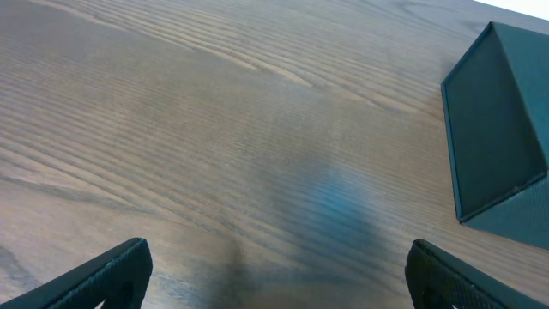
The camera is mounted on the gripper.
The distance from the camera to the spot at (182, 41) is 31.2 centimetres.
In this image, the depth of the spot at (523, 256) is roughly 22.0 centimetres.
In the comparison between the spot at (224, 75) and the spot at (169, 268), the closer to the camera is the spot at (169, 268).
In terms of distance to the camera, between the spot at (217, 286) and the spot at (338, 211) the larger belongs to the spot at (338, 211).
The spot at (302, 61) sits 32.0 centimetres from the camera.
